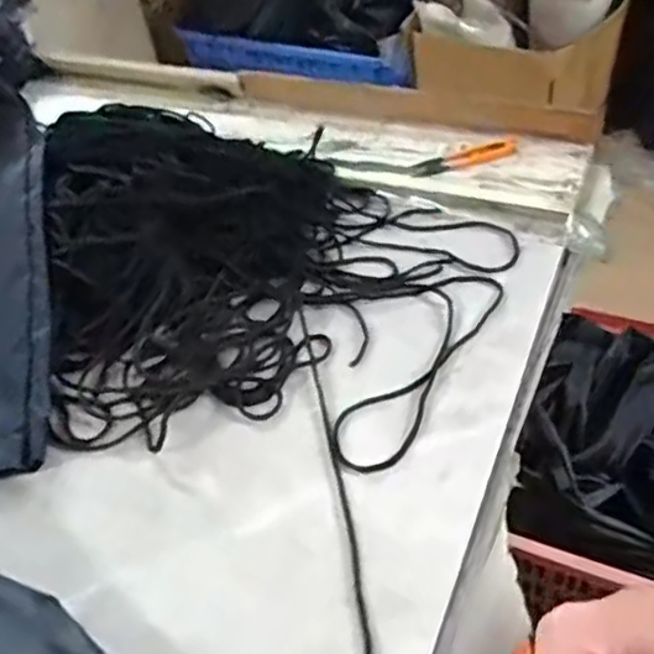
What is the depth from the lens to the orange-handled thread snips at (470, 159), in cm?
70.4
